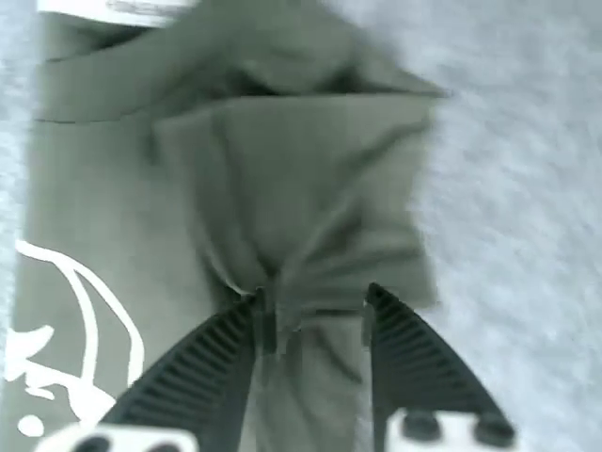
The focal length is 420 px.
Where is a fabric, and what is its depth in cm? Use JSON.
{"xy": [224, 153], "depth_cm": 14.2}
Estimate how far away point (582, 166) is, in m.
0.154
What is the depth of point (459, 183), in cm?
15.8
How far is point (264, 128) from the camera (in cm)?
13.8
